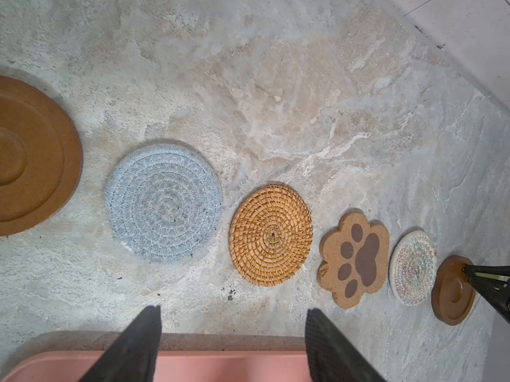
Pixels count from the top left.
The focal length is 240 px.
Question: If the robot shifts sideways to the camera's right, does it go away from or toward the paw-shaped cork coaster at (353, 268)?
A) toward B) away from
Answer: A

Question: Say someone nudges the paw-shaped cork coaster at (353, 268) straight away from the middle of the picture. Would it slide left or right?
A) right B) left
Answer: A

